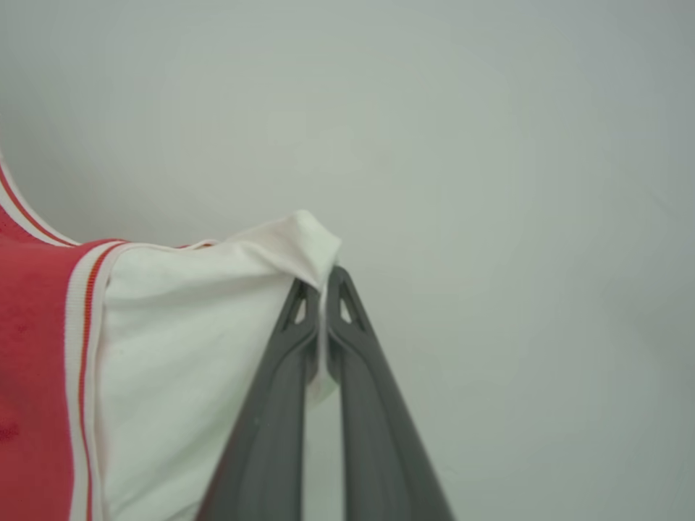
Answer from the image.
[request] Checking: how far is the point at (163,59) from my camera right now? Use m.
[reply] approx. 0.284 metres
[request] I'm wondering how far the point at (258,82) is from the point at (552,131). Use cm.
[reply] approx. 24.8 centimetres
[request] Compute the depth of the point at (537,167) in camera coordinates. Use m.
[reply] approx. 0.306 metres
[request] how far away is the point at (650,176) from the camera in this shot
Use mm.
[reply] approx. 307 millimetres
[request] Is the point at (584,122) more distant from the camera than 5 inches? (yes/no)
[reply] yes
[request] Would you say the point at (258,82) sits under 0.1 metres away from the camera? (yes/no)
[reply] no
